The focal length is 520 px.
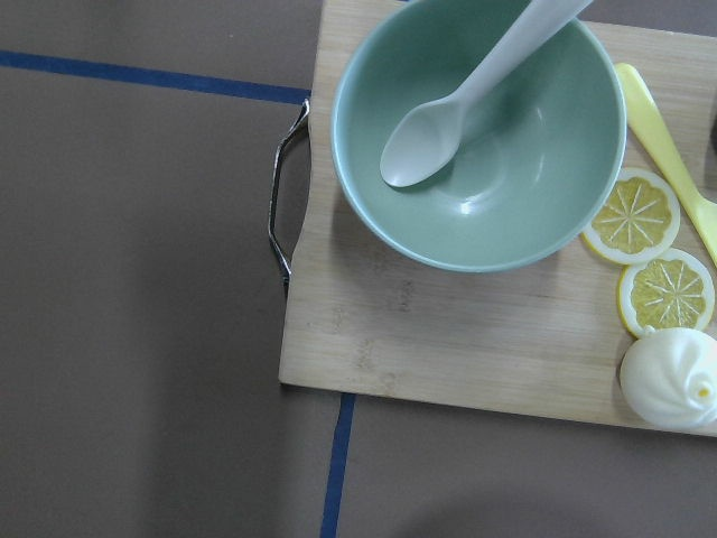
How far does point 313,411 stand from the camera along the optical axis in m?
0.326

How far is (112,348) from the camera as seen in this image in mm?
329

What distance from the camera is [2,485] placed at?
0.331 metres

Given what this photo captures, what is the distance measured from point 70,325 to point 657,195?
0.373 m

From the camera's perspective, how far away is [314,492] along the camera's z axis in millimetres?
326

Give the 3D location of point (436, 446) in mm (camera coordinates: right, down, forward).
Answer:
(48, 112, 324)

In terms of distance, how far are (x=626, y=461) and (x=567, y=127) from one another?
209 millimetres

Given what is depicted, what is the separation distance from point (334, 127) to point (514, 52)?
92mm

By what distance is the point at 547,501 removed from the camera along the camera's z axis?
0.323 metres

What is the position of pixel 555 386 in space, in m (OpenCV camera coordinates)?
(0.119, 0.072, 0.316)

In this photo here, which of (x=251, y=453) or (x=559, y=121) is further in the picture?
(x=251, y=453)

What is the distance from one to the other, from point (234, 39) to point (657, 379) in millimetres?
320

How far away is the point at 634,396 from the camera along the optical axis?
0.295 m

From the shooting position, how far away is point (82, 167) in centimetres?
32.9

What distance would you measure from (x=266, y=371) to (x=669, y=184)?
0.273 metres

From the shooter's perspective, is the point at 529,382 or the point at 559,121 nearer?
the point at 559,121

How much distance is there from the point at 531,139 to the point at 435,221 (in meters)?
0.069

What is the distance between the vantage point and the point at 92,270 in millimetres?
329

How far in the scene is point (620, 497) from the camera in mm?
322

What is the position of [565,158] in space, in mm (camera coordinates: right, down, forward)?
(106, -56, 269)

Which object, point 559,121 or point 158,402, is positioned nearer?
point 559,121
